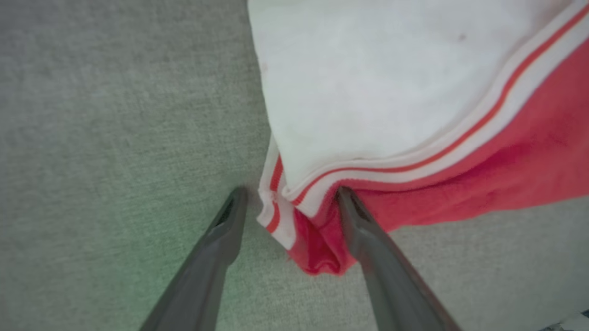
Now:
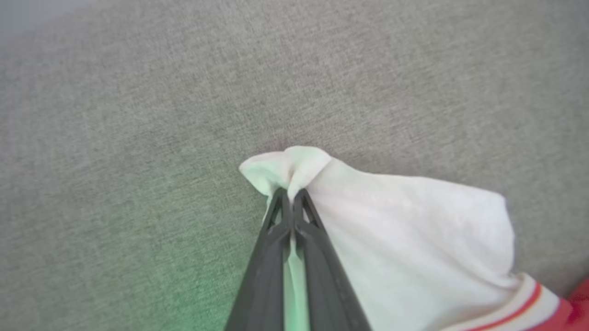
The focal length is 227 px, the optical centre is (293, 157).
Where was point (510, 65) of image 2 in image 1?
out of view
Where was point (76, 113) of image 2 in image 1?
out of view
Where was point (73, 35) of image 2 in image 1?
out of view
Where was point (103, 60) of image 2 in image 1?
out of view
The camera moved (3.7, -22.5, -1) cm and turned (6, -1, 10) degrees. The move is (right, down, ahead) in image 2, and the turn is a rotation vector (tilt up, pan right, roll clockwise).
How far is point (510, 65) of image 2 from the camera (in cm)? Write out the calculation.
In image 1: out of view, so can't triangulate
Estimated depth ≈ 12.7 cm
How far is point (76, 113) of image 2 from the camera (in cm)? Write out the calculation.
In image 1: out of view, so can't triangulate
Estimated depth ≈ 12.1 cm
